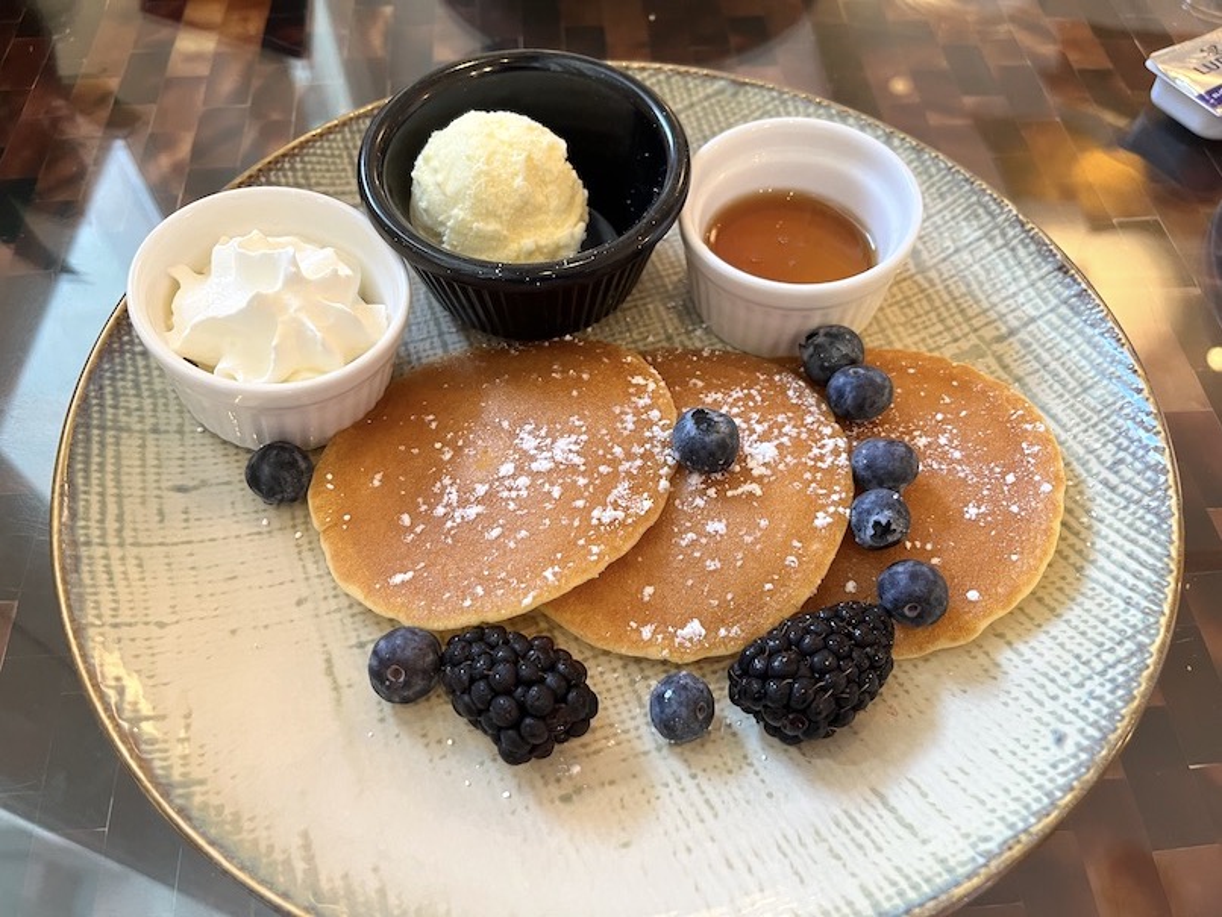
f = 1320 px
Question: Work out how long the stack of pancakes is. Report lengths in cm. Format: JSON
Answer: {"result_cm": 19.1}

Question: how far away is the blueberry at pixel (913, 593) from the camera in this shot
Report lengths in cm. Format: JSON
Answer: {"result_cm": 31.4}

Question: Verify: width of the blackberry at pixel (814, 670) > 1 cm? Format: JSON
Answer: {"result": true}

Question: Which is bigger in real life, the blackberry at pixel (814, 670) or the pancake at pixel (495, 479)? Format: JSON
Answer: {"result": "pancake"}

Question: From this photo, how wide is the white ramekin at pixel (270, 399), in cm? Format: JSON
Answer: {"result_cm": 7.2}

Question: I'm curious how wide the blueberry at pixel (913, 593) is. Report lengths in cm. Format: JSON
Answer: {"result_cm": 1.8}

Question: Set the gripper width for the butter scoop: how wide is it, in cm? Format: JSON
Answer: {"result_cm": 4.9}

